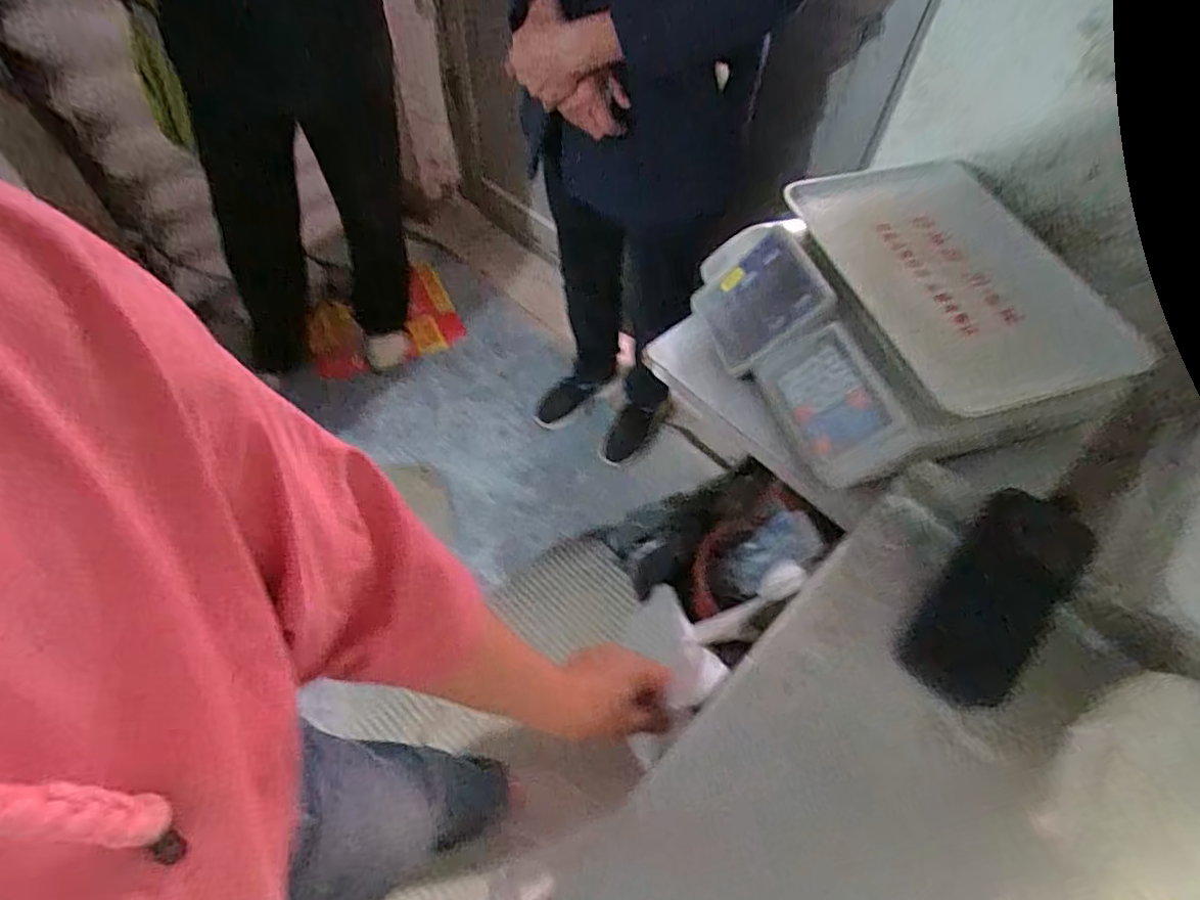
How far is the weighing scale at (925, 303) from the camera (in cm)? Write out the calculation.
Edges: (790, 183), (1039, 432)
Physical size ≈ 35.4 cm
Size in pixels = √((1039 − 790)² + (432 − 183)²) = 352 px
Focal length ≈ 620 px
Distance = focal length × physical size / size in pixels = 620 × 35.4 / 352 = 62.4 cm
